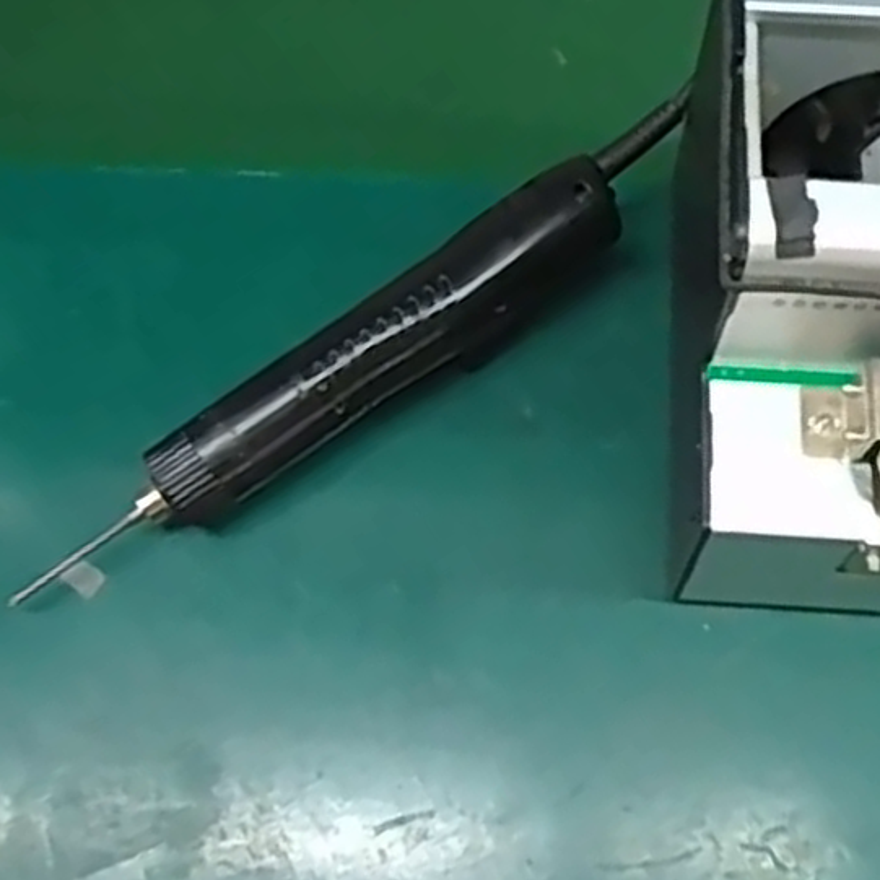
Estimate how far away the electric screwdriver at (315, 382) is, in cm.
41.9
